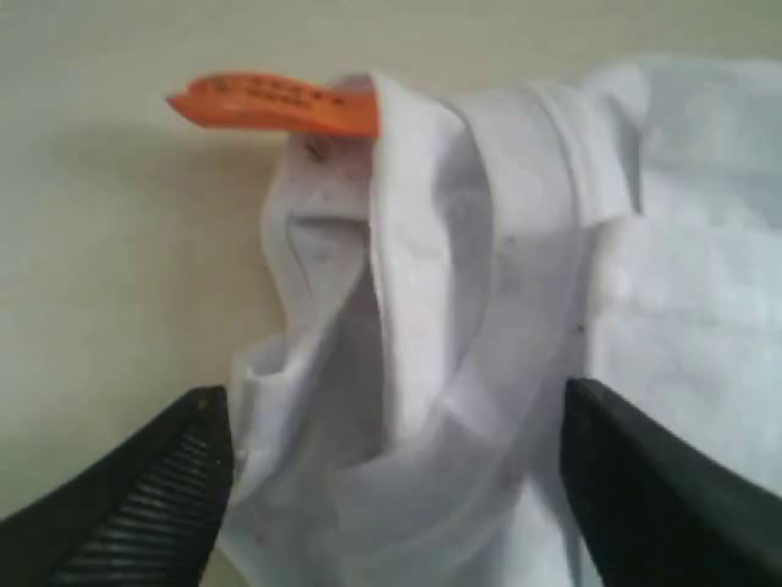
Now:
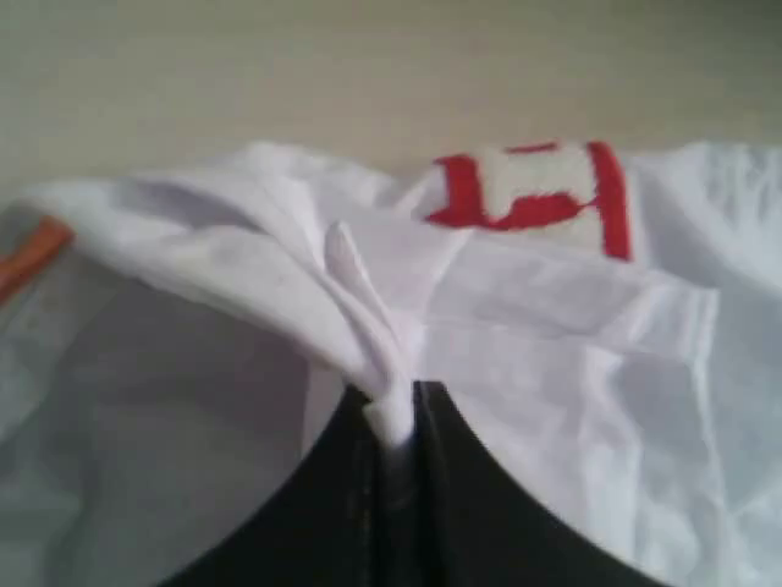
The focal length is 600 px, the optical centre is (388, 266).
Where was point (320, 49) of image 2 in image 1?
out of view
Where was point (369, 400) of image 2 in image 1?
on the gripper
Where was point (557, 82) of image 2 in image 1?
out of view
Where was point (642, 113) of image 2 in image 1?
out of view
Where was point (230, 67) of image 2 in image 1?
[244, 48]
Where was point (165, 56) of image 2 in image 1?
[152, 49]
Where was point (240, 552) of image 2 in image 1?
on the gripper
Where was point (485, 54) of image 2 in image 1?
out of view
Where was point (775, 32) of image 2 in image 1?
out of view
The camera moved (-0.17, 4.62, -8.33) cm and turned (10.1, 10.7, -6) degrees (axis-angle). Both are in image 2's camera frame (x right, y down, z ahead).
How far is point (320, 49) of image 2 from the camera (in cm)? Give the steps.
In image 1: out of view, so can't triangulate
Depth ≈ 27.0 cm
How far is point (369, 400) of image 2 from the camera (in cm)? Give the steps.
In image 1: it moves with the camera, so can't triangulate
Depth ≈ 10.6 cm
